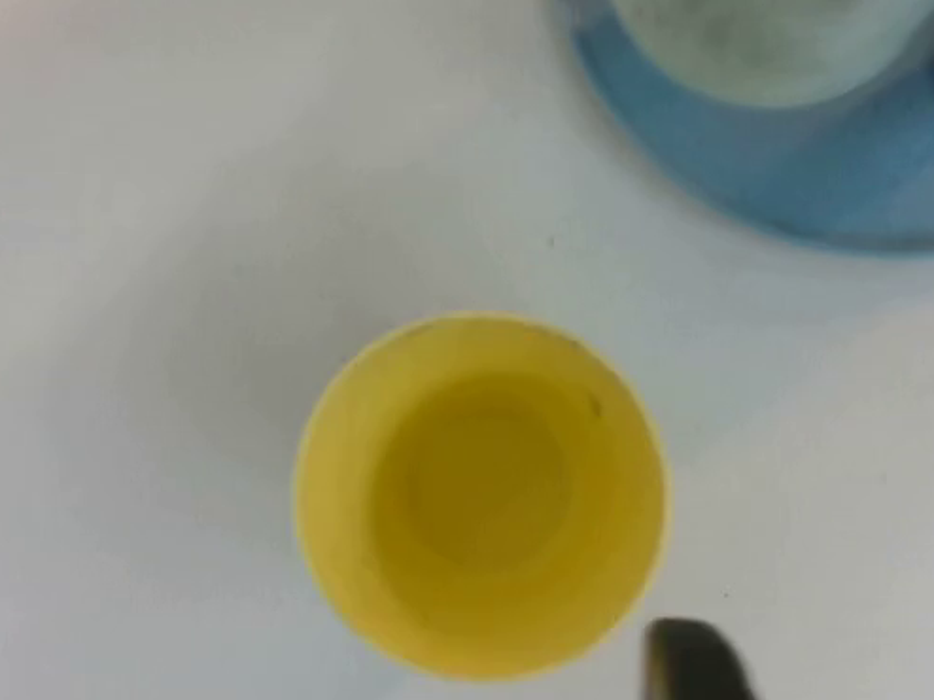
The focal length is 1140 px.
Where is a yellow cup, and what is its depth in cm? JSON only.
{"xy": [481, 481], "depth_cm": 31.2}
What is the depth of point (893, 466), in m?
0.315
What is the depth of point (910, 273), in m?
0.315
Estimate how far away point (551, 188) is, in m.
0.322
